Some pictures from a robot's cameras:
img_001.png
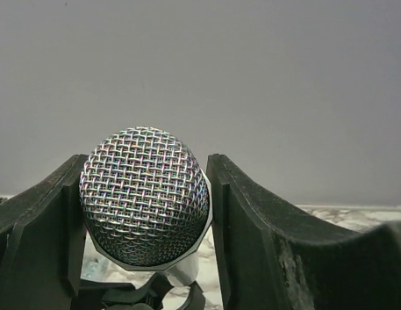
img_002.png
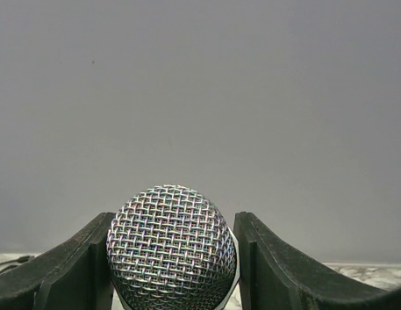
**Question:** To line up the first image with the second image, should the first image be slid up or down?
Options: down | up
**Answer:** down

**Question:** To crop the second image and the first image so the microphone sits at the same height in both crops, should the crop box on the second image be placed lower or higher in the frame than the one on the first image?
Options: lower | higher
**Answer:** lower

